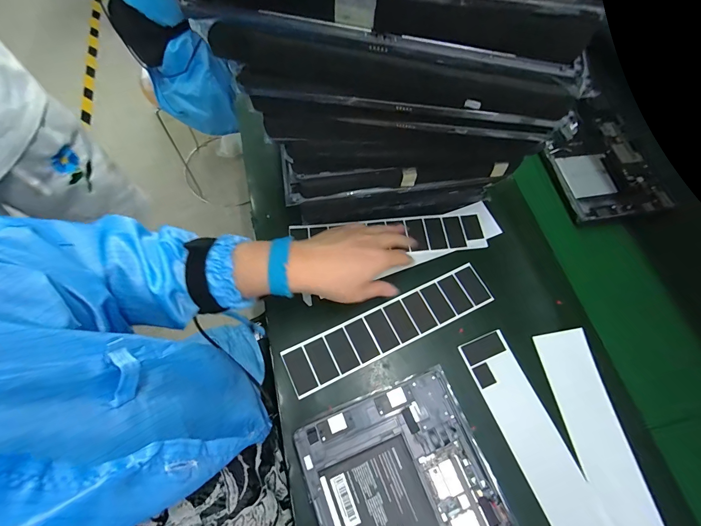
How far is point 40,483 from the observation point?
0.514ft

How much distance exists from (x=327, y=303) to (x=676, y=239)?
0.53 metres

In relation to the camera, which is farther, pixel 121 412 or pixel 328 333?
pixel 328 333

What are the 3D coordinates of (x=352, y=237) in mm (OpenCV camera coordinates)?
(2, -27, 356)

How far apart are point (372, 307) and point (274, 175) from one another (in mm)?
237

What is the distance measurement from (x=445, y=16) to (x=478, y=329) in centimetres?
33.0

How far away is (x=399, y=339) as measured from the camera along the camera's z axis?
0.41 metres

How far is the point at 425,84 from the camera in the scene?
23.1 centimetres

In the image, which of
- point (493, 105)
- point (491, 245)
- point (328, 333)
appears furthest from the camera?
point (491, 245)

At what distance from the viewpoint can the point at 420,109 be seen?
0.841 feet

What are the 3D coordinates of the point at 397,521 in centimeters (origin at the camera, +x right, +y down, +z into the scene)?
(4.4, 24.1, 31.9)

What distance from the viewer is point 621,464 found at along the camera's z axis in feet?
1.21

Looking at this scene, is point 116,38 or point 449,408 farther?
point 116,38

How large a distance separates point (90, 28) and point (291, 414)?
2.28 metres

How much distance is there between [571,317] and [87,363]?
18.86 inches

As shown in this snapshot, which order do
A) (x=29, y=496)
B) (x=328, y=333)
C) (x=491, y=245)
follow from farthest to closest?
(x=491, y=245)
(x=328, y=333)
(x=29, y=496)

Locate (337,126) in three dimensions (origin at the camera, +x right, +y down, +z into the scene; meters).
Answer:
(-0.011, -0.116, 0.290)

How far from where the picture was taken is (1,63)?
0.44m

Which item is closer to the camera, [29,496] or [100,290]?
[29,496]

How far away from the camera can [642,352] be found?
478mm

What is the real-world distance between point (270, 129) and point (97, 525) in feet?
0.93

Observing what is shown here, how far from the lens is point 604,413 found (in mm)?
391

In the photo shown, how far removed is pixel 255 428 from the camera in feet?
1.14
